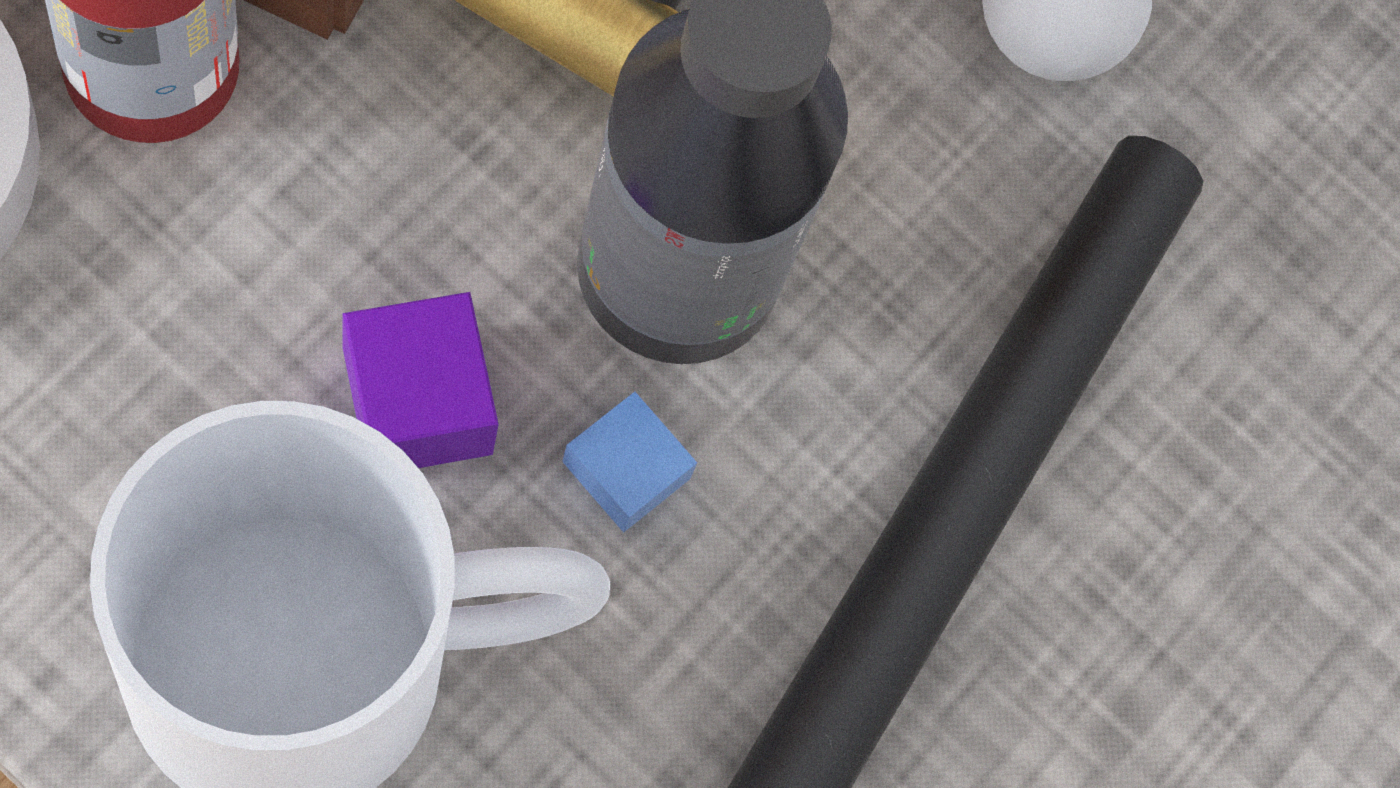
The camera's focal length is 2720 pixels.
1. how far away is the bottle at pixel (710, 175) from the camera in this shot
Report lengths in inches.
About 23.0 inches from the camera.
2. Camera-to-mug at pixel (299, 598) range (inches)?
Looks like 25.5 inches.
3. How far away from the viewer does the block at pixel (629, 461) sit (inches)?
26.0 inches or so.
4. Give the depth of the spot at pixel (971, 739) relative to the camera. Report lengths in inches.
It's about 26.1 inches away.
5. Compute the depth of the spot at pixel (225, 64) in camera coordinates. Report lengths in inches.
Approximately 26.4 inches.
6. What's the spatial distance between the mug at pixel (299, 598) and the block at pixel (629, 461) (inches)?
About 3.4 inches apart.
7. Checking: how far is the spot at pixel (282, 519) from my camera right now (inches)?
That's 25.8 inches.
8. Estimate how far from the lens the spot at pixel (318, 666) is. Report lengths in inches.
It's 25.4 inches away.
